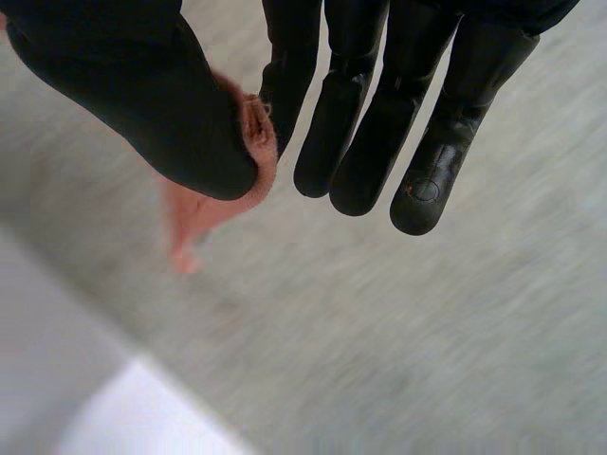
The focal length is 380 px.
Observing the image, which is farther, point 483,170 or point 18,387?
point 483,170

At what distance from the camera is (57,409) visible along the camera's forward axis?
0.42 m

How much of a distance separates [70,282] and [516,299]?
2.448 ft

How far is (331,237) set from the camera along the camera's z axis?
61.7 cm

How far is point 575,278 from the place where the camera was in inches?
24.72

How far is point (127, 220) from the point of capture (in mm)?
606

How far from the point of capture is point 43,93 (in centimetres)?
58.6

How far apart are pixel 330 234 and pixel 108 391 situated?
38.9 centimetres

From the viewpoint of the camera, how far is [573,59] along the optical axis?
59.8cm

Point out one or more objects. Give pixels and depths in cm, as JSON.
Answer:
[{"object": "grey floor", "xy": [427, 332], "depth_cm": 63.3}]

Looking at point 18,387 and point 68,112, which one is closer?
point 18,387

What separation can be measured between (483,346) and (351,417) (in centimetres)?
25.7

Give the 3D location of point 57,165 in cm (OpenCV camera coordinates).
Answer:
(-39.1, -9.5, 59.6)

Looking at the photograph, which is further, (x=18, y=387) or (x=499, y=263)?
(x=499, y=263)

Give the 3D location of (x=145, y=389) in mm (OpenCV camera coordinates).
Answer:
(-230, 246, 552)

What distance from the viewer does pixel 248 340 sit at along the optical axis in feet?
2.06

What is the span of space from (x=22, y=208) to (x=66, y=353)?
26.7cm

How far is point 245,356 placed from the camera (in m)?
0.63
